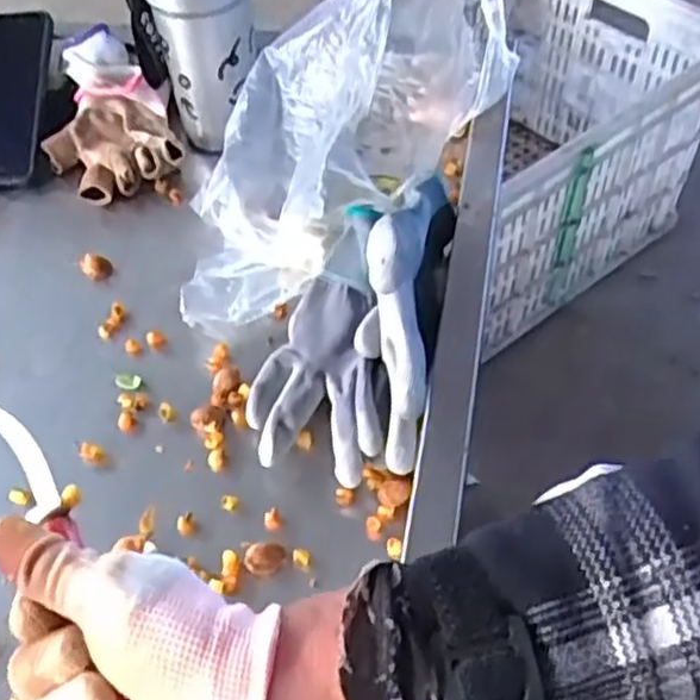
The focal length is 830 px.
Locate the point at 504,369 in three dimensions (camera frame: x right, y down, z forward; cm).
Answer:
(19.8, 2.7, 107.7)

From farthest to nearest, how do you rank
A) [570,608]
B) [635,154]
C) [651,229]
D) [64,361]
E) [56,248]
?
[651,229], [635,154], [56,248], [64,361], [570,608]

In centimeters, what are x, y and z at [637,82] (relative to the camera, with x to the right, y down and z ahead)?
(40.3, -37.3, 121.9)

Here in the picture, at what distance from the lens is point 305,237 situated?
0.61m

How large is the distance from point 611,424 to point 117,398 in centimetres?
68.2

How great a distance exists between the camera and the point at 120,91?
2.290 ft

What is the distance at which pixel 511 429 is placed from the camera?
102.9 cm

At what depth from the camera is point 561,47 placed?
1.29m

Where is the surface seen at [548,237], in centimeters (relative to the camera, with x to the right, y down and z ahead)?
(23.0, -12.9, 98.7)

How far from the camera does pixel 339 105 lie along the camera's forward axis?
607 millimetres

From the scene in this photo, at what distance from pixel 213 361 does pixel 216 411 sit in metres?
0.04

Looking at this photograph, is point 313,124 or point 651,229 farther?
point 651,229

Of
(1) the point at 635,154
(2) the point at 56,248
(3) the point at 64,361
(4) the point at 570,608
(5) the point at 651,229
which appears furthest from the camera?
(5) the point at 651,229

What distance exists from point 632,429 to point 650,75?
1.675 ft

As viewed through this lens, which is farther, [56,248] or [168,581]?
[56,248]

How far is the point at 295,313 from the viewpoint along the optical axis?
22.70 inches

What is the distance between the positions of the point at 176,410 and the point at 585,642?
33.9 centimetres

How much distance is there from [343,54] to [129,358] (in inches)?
10.38

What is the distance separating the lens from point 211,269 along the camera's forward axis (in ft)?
2.05

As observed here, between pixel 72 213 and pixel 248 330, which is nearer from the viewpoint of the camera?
pixel 248 330

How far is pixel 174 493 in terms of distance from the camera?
51.0 centimetres

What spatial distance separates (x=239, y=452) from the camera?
0.53 meters

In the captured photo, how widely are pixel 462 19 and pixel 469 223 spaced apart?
148mm
